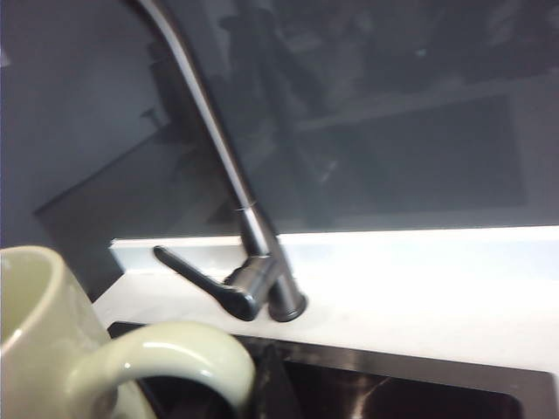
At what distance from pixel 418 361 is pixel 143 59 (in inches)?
16.02

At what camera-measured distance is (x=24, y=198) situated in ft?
2.138

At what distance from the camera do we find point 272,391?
0.078 m

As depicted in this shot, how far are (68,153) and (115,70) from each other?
17.0cm

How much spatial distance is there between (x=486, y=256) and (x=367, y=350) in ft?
0.477

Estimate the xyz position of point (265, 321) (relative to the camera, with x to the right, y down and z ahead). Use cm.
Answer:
(-2.2, 12.9, 45.3)

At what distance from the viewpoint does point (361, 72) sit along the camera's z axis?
35.7 cm

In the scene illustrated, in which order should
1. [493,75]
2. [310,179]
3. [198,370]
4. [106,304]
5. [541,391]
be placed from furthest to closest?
[106,304] → [310,179] → [493,75] → [541,391] → [198,370]

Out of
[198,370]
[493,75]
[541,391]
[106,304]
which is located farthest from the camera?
[106,304]

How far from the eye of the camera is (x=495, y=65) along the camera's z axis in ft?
1.039

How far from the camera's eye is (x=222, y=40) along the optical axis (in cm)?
38.8

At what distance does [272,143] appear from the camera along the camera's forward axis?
0.430 meters

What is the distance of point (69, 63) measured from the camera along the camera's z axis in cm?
47.1

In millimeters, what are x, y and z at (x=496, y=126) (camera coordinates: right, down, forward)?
(180, -70, 340)

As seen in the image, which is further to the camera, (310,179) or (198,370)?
(310,179)

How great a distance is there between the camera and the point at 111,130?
19.93 inches

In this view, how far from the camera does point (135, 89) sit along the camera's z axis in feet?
1.505

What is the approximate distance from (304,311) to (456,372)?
0.172m

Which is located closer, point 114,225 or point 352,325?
point 352,325

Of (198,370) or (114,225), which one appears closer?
(198,370)

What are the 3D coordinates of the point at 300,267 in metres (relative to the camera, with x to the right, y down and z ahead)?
(0.019, 0.073, 0.489)

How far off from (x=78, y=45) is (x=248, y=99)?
0.214 metres

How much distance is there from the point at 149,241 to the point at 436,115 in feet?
1.433
